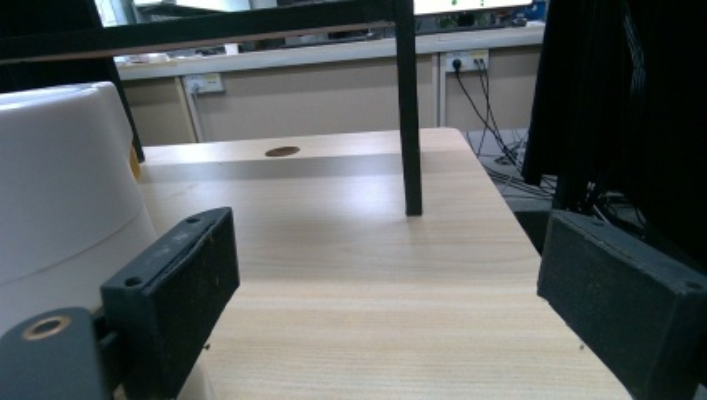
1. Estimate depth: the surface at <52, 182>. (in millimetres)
I'd say 88 mm.
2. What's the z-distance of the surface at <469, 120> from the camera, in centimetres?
The depth is 154.8 cm.
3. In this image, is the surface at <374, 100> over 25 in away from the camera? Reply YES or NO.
YES
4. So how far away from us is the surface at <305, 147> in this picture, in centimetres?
Estimated at 65.3 cm.
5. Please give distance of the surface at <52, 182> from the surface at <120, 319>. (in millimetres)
I get 50 mm.
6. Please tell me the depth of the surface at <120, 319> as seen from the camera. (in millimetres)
The depth is 61 mm.
